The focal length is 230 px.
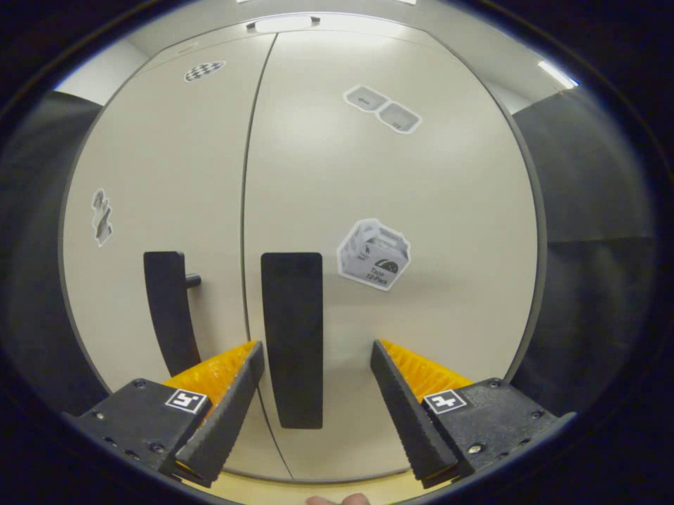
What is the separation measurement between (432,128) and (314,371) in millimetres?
217

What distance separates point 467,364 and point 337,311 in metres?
0.141

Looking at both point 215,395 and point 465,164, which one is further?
point 465,164

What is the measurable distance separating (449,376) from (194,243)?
0.598 ft

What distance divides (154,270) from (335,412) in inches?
7.37

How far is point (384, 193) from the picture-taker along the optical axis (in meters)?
0.144

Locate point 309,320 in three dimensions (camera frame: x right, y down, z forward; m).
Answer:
(-0.014, 0.040, 0.111)

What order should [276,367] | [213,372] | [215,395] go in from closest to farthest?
[215,395] < [213,372] < [276,367]

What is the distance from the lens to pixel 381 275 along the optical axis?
14.5 cm

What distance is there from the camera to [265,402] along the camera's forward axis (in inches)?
5.63

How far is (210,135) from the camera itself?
0.133 m

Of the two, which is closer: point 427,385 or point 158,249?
point 427,385

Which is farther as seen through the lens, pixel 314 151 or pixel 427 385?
pixel 314 151

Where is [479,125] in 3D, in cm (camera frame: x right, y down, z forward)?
(14.4, -14.1, 15.1)

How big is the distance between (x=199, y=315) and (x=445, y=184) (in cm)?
21.3

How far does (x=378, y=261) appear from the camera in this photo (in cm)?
14.5

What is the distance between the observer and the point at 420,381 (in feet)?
0.289

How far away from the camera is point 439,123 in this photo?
0.148m

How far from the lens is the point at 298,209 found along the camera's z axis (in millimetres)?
140

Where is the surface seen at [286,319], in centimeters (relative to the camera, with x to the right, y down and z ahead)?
(-2.6, 4.0, 11.0)

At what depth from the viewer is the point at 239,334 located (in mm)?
139

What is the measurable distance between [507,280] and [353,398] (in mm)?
173

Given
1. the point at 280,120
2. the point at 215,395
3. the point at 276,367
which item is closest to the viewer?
the point at 215,395
